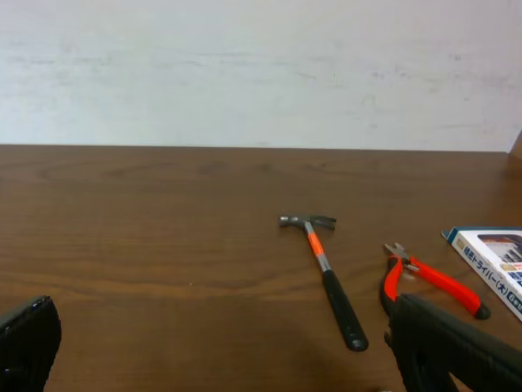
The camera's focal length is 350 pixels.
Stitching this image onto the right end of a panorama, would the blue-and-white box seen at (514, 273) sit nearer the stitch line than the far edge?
no
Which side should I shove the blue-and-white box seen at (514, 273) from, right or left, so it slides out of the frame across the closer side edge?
left
